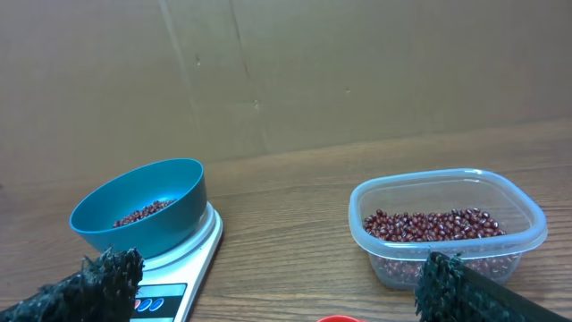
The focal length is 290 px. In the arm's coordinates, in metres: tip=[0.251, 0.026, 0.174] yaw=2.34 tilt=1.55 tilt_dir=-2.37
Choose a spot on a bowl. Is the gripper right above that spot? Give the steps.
Bowl: at (170, 179)
Spot straight below the gripper: below the picture
Error right in the picture ≈ -0.202 m
Error up in the picture ≈ 0.320 m
Picture right, in the arm's axes = (cos(yaw), sin(yaw)) = (cos(2.34), sin(2.34)) = (-0.696, 0.718)
Picture up, in the arm's axes = (-sin(yaw), cos(yaw)) = (-0.718, -0.696)
Move = error right × picture right + error up × picture up = -0.202 × (-0.696, 0.718) + 0.320 × (-0.718, -0.696) = (-0.089, -0.368) m
Target = tip + move = (0.251, 0.026) + (-0.089, -0.368) = (0.162, -0.342) m
Length of the move = √((-0.089)² + (-0.368)²) = 0.379 m
Lined up (within 0.02 m)? 0.379 ≥ 0.02, so no
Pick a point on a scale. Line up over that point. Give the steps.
Scale: at (175, 269)
Spot straight below the gripper: below the picture
Error right in the picture ≈ -0.164 m
Error up in the picture ≈ 0.181 m
Picture right, in the arm's axes = (cos(yaw), sin(yaw)) = (cos(2.34), sin(2.34)) = (-0.696, 0.718)
Picture up, in the arm's axes = (-sin(yaw), cos(yaw)) = (-0.718, -0.696)
Move = error right × picture right + error up × picture up = -0.164 × (-0.696, 0.718) + 0.181 × (-0.718, -0.696) = (-0.016, -0.244) m
Target = tip + move = (0.251, 0.026) + (-0.016, -0.244) = (0.235, -0.218) m
Length of the move = √((-0.016)² + (-0.244)²) = 0.245 m
Already lined up (within 0.02 m)? 0.245 ≥ 0.02, so no
